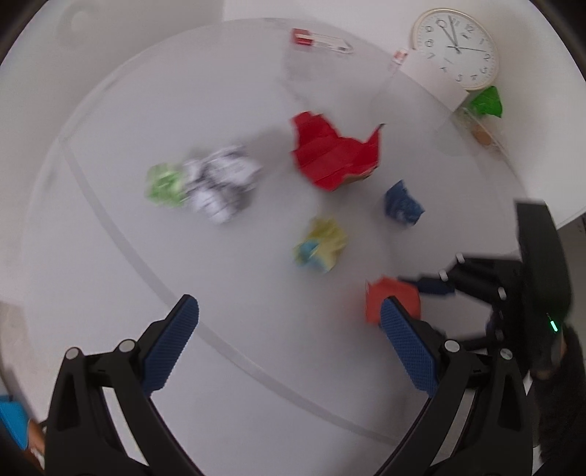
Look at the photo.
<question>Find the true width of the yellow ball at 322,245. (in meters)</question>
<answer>0.034 meters.</answer>
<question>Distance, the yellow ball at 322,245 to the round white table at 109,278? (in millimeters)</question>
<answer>201 millimeters.</answer>
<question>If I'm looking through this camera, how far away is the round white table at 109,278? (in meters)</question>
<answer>0.158 meters.</answer>
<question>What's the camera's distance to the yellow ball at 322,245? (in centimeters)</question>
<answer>19.1 centimeters.</answer>
